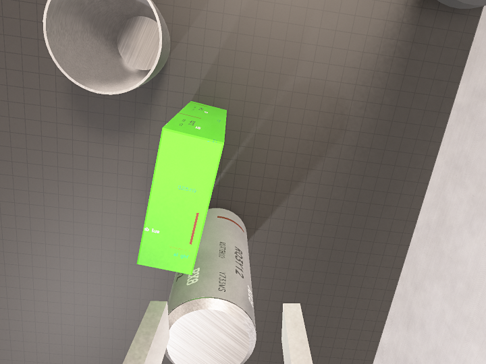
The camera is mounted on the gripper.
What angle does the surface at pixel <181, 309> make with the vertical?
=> 44 degrees.
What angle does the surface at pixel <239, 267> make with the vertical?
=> 0 degrees.
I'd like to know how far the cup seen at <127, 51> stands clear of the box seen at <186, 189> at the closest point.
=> 0.9 in.
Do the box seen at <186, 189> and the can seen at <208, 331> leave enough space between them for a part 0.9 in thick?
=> No.
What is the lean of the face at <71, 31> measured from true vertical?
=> 5 degrees.
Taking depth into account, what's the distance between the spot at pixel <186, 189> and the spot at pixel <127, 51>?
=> 6.0 in.
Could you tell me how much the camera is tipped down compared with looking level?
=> 72 degrees.
